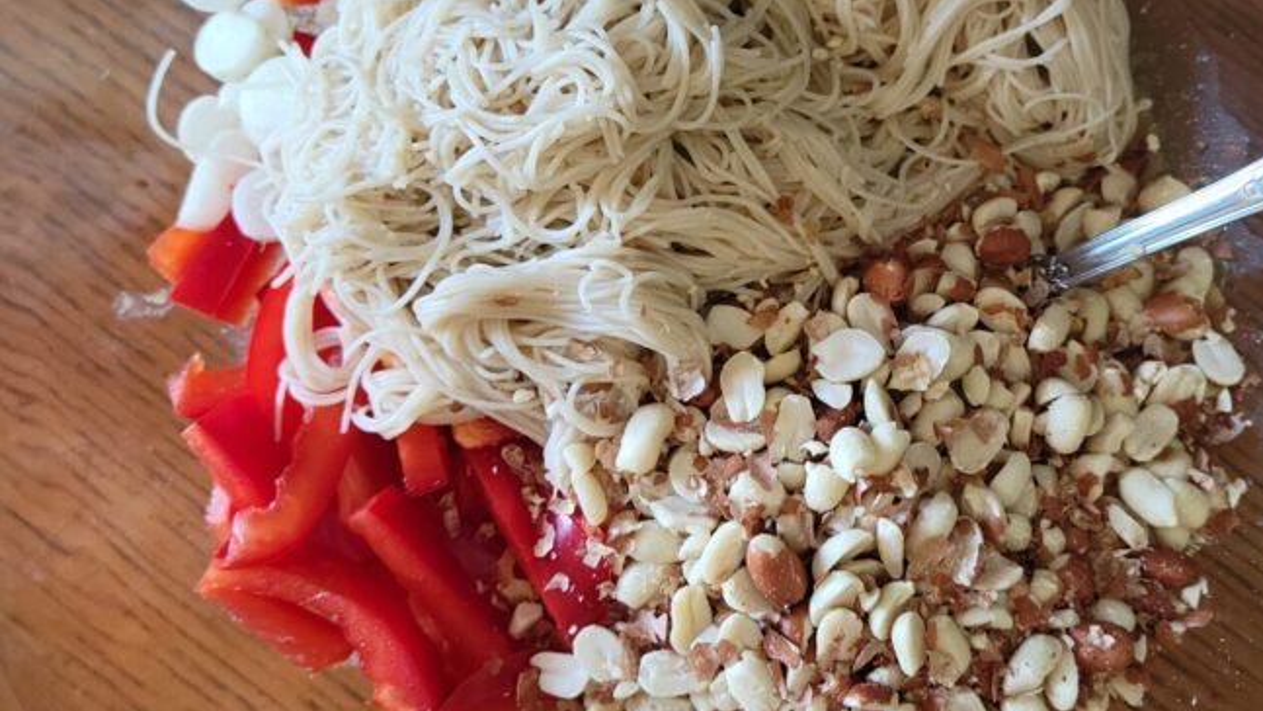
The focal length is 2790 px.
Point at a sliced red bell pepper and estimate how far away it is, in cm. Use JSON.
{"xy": [358, 624], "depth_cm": 51.2}
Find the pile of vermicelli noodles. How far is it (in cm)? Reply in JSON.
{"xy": [668, 47], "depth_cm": 51.4}
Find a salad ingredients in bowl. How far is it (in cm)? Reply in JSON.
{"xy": [752, 348], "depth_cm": 52.3}
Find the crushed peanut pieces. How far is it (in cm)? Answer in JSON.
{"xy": [904, 540], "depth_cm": 50.6}
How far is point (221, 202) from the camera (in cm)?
54.3
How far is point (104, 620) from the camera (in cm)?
53.6
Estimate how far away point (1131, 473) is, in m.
0.522
